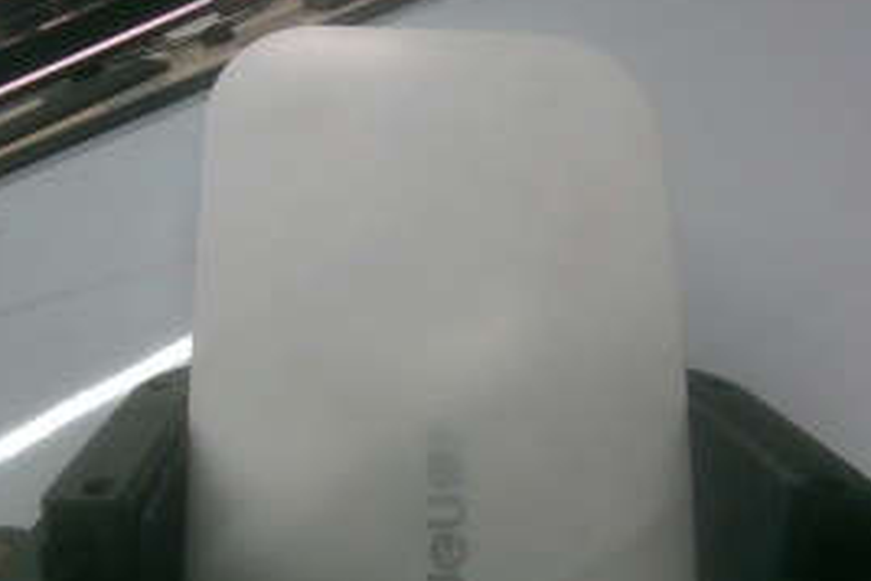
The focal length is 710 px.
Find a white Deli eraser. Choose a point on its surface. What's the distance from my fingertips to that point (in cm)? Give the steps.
Where the fingertips would meet: at (426, 409), depth ≈ 11.2 cm
White Deli eraser: at (442, 556), depth ≈ 8.2 cm
Ahead = object depth - fingertip depth = 8.2 - 11.2 = -3.0 cm
Right of the fingertips ≈ -0.1 cm
Down from the fingertips ≈ 1.5 cm
Distance = √(ahead² + right² + down²) = √((-3.0)² + (-0.1)² + 1.5²) = 3.4 cm
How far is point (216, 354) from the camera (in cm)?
8.6
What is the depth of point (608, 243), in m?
0.091
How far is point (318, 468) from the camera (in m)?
0.084
